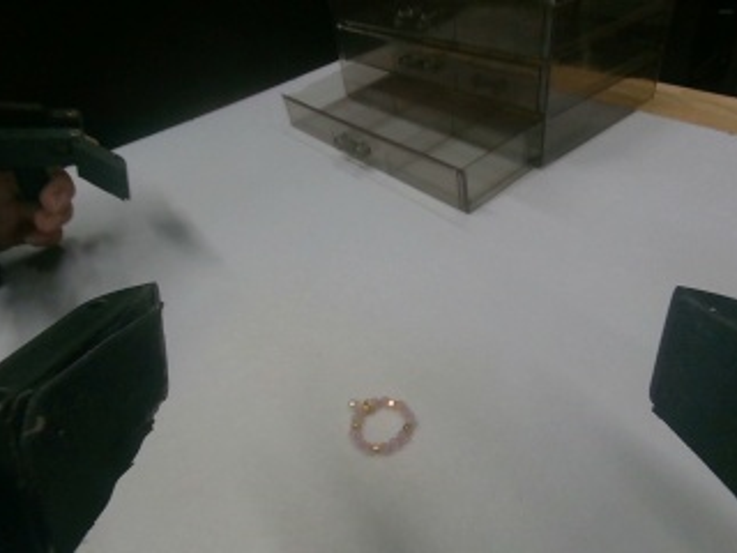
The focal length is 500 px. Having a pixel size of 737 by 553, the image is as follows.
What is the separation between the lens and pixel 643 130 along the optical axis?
362 mm

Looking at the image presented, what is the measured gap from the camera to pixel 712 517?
168mm

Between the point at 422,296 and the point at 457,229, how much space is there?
61mm

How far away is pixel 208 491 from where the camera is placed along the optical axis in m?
0.201

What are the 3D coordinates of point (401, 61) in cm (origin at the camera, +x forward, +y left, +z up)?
(40.4, -2.7, 17.4)

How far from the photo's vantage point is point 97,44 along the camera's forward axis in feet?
1.579

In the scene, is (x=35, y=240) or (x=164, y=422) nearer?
(x=164, y=422)

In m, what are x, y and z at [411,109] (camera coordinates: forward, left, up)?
(0.423, -0.036, 0.141)

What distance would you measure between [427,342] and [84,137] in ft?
0.743

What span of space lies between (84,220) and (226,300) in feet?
0.615

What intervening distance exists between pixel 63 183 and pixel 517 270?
0.905 ft

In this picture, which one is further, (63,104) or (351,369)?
(63,104)

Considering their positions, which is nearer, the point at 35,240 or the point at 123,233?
the point at 35,240

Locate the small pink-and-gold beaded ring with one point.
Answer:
(383, 422)

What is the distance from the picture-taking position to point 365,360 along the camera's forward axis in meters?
0.241

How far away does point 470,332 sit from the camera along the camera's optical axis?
244mm

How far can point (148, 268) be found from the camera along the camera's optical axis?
1.073 feet

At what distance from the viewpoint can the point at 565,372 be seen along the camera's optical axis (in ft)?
0.718
